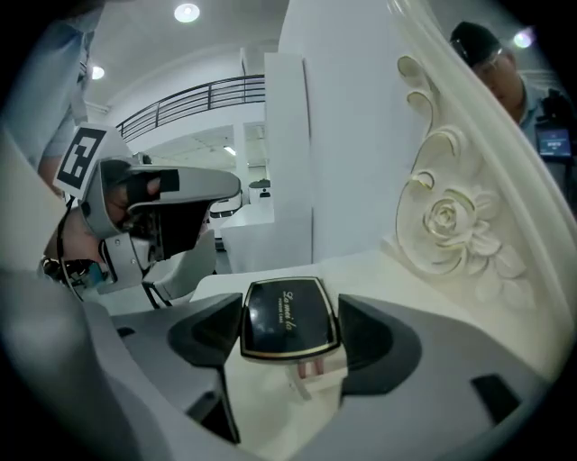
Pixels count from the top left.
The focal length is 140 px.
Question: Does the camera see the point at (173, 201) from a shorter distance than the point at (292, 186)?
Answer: yes

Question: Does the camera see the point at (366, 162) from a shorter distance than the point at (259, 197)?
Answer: yes

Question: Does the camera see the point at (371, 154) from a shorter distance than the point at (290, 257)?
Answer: yes

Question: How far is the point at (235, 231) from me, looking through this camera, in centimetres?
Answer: 77.7 centimetres

